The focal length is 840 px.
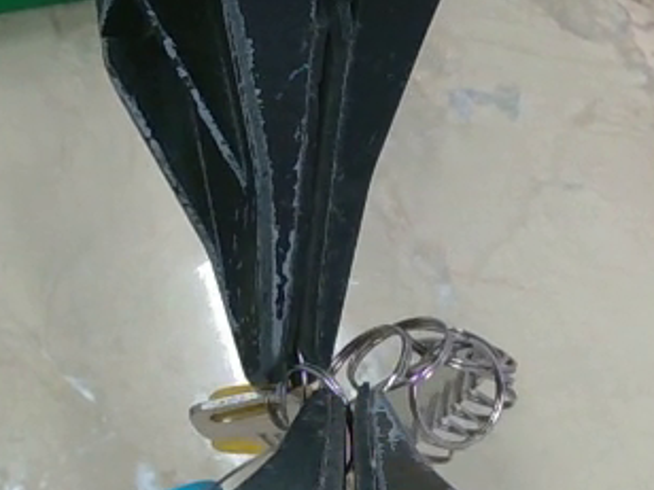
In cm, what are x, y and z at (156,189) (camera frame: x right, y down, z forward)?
(-11.0, -3.5, 54.7)

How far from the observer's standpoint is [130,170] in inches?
21.73

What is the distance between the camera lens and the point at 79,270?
0.512 m

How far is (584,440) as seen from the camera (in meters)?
0.488

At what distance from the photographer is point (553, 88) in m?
0.627

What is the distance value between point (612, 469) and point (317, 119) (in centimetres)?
41.2

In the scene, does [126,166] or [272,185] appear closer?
[272,185]

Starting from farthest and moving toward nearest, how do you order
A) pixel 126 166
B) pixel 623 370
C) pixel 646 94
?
pixel 646 94
pixel 126 166
pixel 623 370

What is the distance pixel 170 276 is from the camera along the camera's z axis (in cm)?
51.6

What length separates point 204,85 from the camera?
15.3 cm

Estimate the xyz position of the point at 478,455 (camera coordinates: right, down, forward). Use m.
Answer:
(0.089, 0.123, 0.477)

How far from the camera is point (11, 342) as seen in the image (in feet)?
1.591

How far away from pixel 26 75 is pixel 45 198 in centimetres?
10.2

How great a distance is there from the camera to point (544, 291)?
0.538 metres

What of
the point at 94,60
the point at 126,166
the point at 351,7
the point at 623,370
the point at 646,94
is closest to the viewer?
the point at 351,7

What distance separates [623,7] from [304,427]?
2.127ft

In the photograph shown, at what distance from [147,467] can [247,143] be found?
354 millimetres

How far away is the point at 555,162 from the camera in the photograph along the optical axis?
0.592 meters

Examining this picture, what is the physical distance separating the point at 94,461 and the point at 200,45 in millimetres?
352

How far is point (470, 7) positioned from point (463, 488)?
0.379 metres

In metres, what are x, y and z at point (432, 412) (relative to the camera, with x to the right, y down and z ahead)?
(0.023, 0.037, 0.184)

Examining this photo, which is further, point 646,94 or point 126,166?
point 646,94

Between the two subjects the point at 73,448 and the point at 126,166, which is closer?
the point at 73,448
